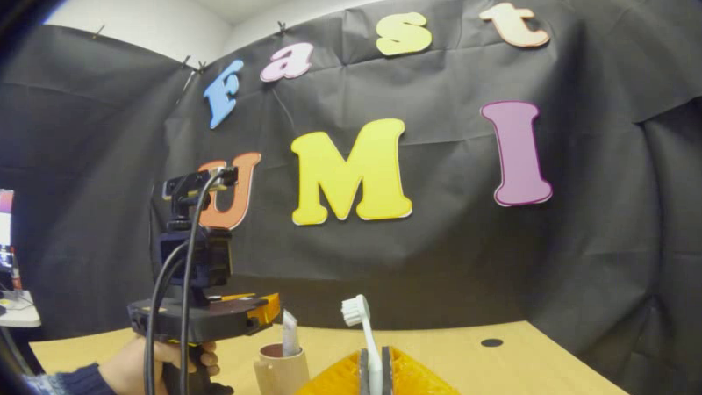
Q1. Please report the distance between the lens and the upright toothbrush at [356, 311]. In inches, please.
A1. 6.4 inches

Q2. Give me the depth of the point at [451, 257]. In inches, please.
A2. 26.0 inches

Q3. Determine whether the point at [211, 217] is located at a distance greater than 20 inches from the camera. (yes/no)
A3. Yes

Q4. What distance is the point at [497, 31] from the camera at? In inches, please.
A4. 26.1 inches

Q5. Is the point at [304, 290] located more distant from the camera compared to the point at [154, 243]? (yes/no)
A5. No

